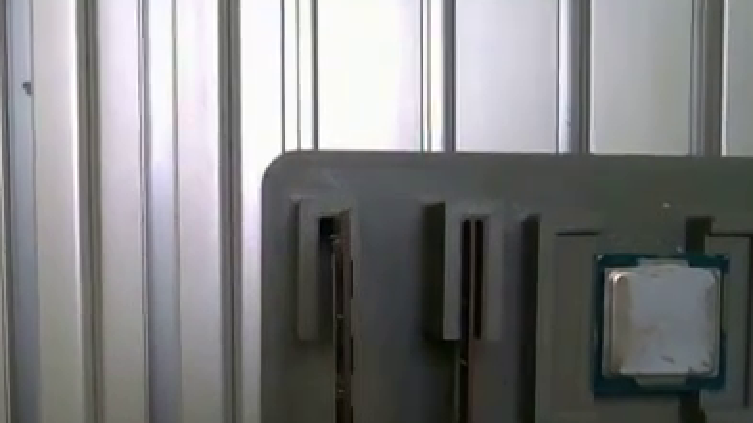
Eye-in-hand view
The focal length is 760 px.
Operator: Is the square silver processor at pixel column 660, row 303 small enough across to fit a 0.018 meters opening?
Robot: no
